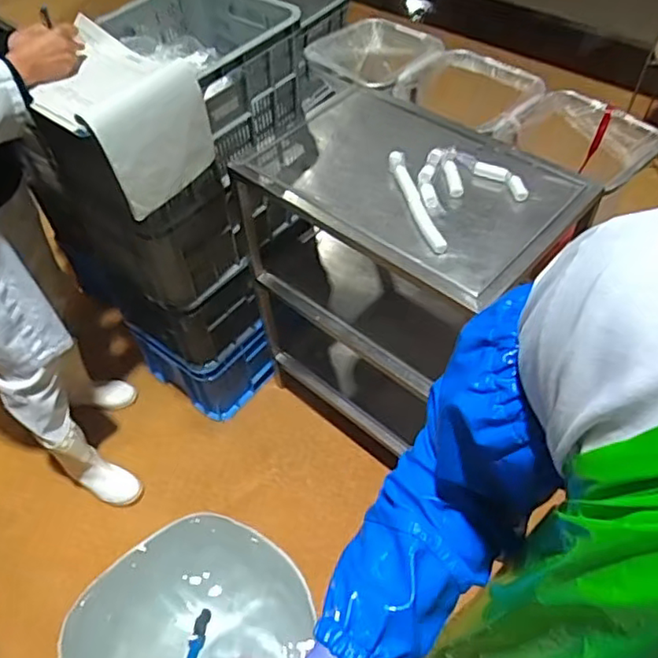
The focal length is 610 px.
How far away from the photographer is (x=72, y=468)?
1.687m

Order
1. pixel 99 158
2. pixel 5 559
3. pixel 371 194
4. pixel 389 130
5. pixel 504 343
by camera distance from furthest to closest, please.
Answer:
pixel 5 559, pixel 389 130, pixel 371 194, pixel 99 158, pixel 504 343

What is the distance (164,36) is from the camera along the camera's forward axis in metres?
1.417

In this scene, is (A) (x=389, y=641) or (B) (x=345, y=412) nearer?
(A) (x=389, y=641)

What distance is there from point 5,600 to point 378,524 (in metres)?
1.375

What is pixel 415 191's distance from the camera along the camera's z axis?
3.725 ft

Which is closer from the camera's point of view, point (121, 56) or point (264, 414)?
point (121, 56)

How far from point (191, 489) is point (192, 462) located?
83 mm

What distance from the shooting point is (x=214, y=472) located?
1668mm

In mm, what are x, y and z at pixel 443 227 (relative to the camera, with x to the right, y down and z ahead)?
(204, -181, 1091)

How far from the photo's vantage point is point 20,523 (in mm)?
1588

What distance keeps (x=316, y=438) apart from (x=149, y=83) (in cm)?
106.7

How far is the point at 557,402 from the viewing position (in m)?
0.276

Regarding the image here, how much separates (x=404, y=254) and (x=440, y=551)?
69.4cm

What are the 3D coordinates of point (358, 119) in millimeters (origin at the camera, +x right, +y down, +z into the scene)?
(64, -455, 1324)

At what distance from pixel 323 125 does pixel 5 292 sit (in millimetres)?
742

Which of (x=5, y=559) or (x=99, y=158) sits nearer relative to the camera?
(x=99, y=158)

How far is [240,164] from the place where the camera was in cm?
124.6

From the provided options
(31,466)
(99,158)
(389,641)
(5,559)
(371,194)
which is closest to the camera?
(389,641)

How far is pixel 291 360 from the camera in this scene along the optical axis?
67.34 inches

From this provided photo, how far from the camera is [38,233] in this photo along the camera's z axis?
57.39 inches

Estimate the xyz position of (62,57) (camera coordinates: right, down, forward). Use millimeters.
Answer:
(-474, -483, 1087)

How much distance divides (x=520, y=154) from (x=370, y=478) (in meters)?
0.928
